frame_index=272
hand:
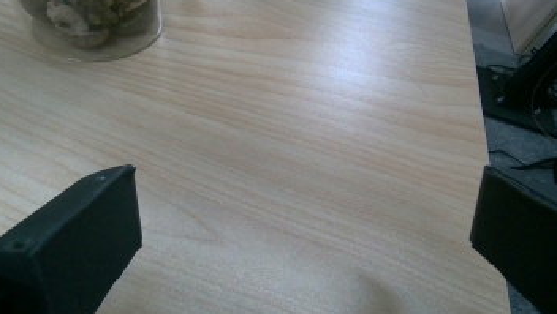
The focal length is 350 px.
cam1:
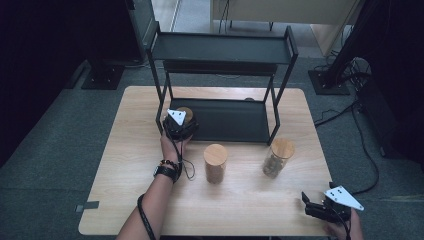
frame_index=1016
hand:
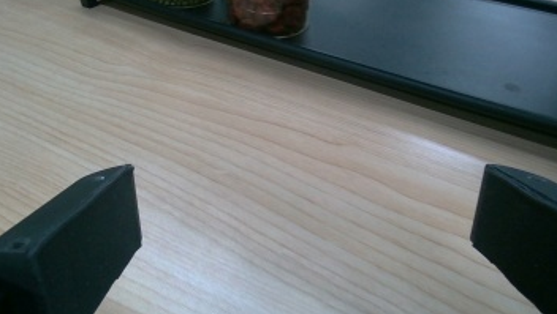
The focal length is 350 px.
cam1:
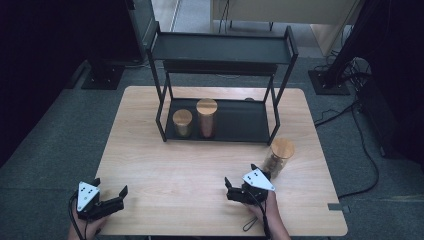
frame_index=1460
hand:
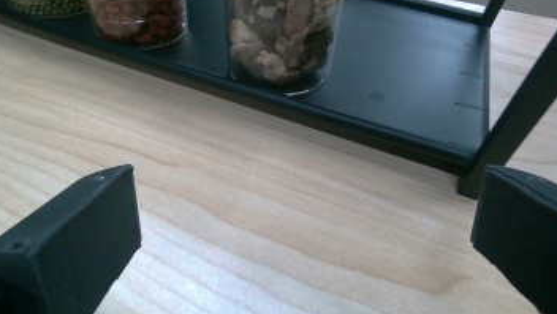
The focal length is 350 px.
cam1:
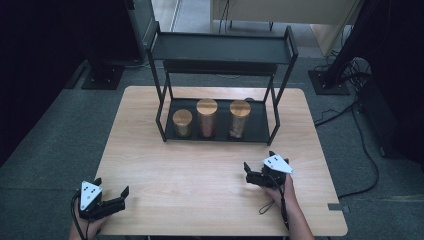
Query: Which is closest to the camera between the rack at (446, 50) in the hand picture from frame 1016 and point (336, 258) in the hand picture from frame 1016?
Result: point (336, 258) in the hand picture from frame 1016
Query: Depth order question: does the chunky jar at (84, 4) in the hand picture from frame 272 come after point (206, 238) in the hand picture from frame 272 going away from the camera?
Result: yes
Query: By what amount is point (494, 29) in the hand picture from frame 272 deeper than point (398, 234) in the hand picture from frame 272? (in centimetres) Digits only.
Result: 162.2
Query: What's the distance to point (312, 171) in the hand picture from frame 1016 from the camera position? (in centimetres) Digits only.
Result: 16.9
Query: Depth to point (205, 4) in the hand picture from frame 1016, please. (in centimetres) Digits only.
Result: 27.7
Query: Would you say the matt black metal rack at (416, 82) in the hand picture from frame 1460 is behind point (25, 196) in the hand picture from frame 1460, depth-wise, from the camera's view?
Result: yes
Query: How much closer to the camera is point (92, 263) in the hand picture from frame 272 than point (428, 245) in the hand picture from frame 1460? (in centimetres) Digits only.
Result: 8.0
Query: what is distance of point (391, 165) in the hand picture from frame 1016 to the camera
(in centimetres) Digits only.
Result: 17.5
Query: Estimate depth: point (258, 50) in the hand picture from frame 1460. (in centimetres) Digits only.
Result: 19.0
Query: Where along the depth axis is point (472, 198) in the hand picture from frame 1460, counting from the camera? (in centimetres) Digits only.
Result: 16.4
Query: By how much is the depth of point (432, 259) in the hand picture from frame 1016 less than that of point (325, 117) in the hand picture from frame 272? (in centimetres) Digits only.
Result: 2.1
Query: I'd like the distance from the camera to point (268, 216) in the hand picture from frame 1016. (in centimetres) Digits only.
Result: 14.9
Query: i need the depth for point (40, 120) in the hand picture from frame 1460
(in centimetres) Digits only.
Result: 18.5
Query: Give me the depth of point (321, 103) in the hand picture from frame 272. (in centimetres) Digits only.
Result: 16.5
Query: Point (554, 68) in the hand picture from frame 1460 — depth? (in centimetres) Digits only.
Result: 11.7
